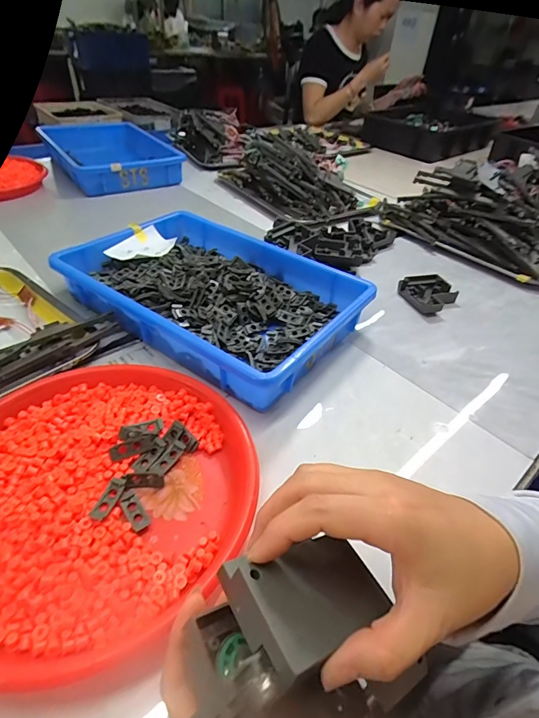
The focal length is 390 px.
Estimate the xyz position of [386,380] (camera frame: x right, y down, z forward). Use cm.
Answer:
(13.8, 2.6, 46.2)

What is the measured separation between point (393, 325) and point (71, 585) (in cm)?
46.5

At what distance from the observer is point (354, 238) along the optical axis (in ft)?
2.251

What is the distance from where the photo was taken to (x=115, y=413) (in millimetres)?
372

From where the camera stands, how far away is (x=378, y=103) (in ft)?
5.853

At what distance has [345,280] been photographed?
0.523 meters

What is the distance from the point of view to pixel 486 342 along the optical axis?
53.9cm

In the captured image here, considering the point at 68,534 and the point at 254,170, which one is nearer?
the point at 68,534

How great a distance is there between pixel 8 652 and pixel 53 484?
10.8 centimetres

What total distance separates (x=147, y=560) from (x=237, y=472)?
9.6 cm

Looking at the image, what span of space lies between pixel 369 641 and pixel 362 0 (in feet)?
5.837

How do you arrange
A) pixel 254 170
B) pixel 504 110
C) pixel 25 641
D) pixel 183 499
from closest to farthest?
pixel 25 641 < pixel 183 499 < pixel 254 170 < pixel 504 110

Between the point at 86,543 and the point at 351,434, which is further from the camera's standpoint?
the point at 351,434

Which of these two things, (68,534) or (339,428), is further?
(339,428)

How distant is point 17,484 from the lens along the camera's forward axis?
312mm

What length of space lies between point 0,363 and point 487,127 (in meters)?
1.666

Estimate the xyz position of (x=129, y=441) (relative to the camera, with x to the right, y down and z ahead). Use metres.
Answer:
(-0.123, 0.072, 0.344)

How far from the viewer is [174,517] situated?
1.032ft

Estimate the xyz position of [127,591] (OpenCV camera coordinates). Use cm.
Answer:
(-9.6, 15.7, 26.5)

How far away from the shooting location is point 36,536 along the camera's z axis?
28.3 centimetres

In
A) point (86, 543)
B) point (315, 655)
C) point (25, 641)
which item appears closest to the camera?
point (315, 655)

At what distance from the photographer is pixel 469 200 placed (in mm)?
707

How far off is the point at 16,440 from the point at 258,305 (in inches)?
12.10
